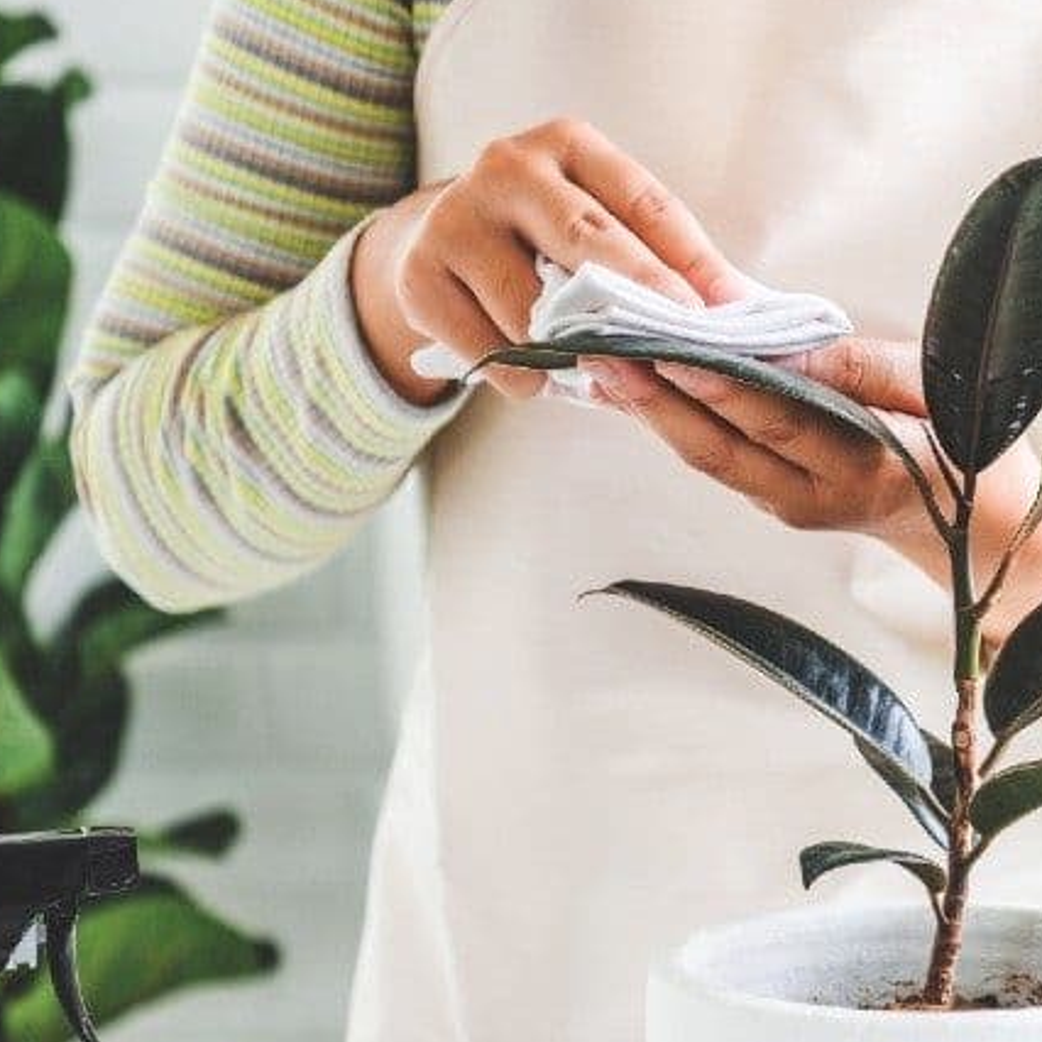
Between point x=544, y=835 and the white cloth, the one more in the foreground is the white cloth.
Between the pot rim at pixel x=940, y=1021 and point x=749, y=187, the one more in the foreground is the pot rim at pixel x=940, y=1021.
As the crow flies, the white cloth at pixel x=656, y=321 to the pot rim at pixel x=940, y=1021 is 0.27 m.
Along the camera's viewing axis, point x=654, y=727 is 1.67 m out.
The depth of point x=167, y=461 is 1.66 m.
